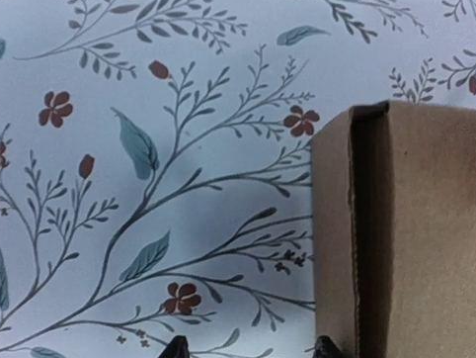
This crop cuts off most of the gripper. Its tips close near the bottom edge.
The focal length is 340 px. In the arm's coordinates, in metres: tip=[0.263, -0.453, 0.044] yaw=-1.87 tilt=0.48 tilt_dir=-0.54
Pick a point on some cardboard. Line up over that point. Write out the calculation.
Cardboard: pixel (441, 204)
Going straight down, the gripper lands at: (240, 309)
Error right in the picture ≈ 0.046 m
Error up in the picture ≈ 0.045 m
Picture right, in the arm's axes = (cos(yaw), sin(yaw)) = (cos(-1.87), sin(-1.87)) = (-0.295, -0.956)
Picture up, in the arm's axes = (-sin(yaw), cos(yaw)) = (0.956, -0.295)
Move = error right × picture right + error up × picture up = 0.046 × (-0.295, -0.956) + 0.045 × (0.956, -0.295) = (0.029, -0.057) m
New position = tip + move = (0.263, -0.453) + (0.029, -0.057) = (0.292, -0.510) m
Length of the move = √(0.029² + (-0.057)²) = 0.064 m
Lined up before moving (within 0.02 m)? 0.064 ≥ 0.02, so no
